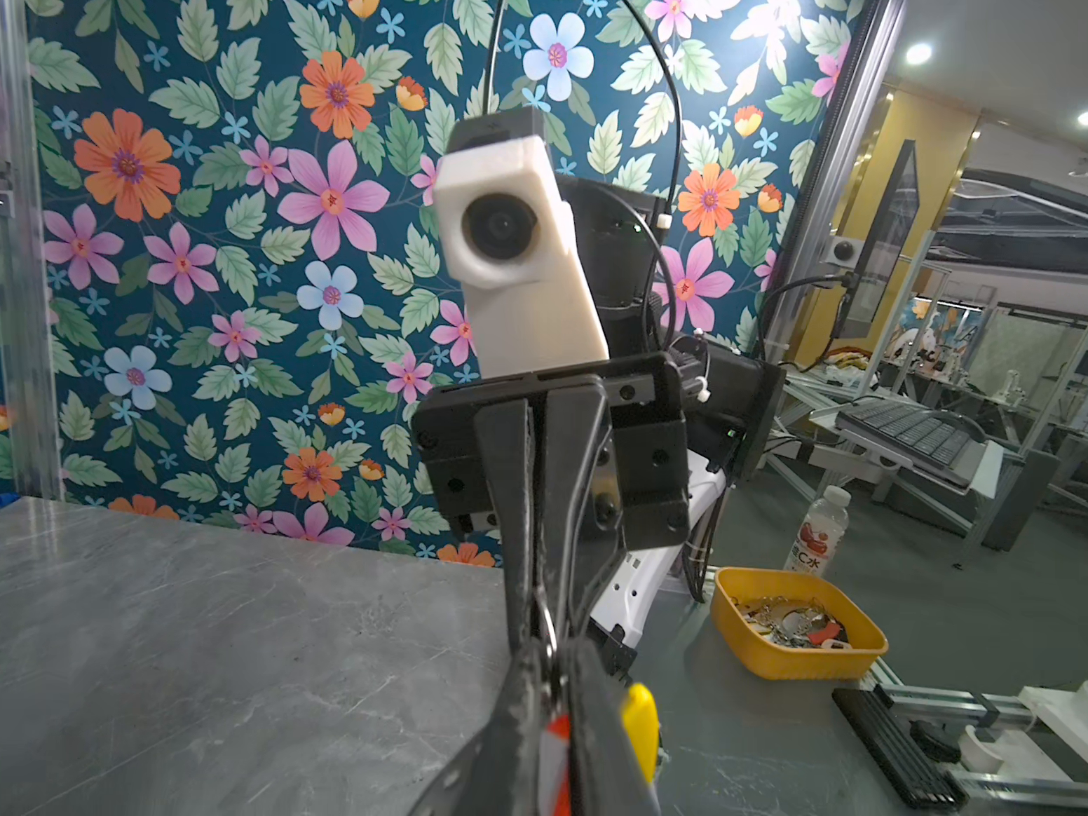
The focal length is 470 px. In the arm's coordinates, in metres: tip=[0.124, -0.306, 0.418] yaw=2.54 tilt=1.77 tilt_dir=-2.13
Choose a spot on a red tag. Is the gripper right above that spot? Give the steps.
Red tag: pixel (555, 750)
Spot straight below the gripper: below the picture
Error right in the picture: about -0.002 m
Error up in the picture: about -0.026 m (as if seen from straight overhead; perspective puts the point's pixel above the landing spot)
Picture right, in the arm's axes = (cos(yaw), sin(yaw)) = (cos(2.54), sin(2.54)) = (-0.824, 0.566)
Picture up, in the arm's axes = (-sin(yaw), cos(yaw)) = (-0.566, -0.824)
Move = error right * picture right + error up * picture up = -0.002 * (-0.824, 0.566) + (-0.026) * (-0.566, -0.824) = (0.016, 0.020) m
New position = tip + move = (0.124, -0.306) + (0.016, 0.020) = (0.140, -0.286) m
Distance to move = sqrt(0.016^2 + 0.020^2) = 0.026 m
Lined up (within 0.02 m)? 0.026 >= 0.02, so no
